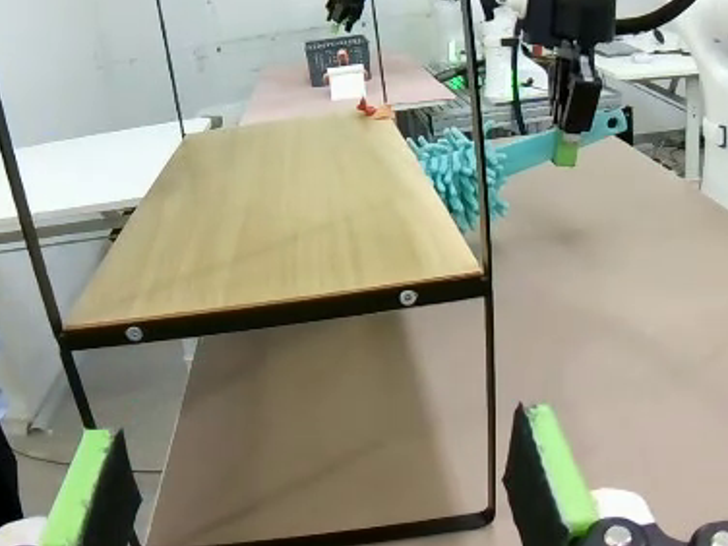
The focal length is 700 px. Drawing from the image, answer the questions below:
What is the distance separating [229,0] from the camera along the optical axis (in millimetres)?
3183

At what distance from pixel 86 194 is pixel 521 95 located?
132.2 centimetres

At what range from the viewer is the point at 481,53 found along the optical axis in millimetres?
2078

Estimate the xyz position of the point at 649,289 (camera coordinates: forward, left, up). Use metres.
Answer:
(0.606, -0.263, -0.016)

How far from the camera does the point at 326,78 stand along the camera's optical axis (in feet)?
6.940

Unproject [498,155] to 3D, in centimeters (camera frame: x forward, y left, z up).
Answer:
(64.3, -12.8, 10.9)

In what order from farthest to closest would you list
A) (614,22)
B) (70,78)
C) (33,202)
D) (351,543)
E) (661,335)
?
(70,78) > (33,202) > (614,22) > (661,335) > (351,543)

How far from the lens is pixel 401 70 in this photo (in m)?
2.234

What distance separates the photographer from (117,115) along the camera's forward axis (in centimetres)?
331.2

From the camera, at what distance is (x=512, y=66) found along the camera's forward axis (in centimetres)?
192.8

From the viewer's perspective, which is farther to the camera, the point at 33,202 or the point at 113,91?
the point at 113,91

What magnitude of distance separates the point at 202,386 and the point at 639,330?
1.188ft

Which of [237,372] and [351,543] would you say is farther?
[237,372]

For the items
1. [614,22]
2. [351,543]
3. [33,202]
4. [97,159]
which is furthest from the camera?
[97,159]

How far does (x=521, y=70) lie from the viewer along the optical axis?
6.463ft

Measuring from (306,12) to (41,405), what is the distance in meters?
2.287

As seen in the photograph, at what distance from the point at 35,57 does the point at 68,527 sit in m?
2.679

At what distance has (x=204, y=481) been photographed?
1.448ft

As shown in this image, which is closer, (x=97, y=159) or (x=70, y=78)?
(x=97, y=159)

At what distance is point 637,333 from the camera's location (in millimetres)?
546

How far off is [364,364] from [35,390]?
160.7 cm

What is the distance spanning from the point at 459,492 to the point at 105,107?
3.174m

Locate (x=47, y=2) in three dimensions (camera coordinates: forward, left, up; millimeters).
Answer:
(2487, 1269, 1105)
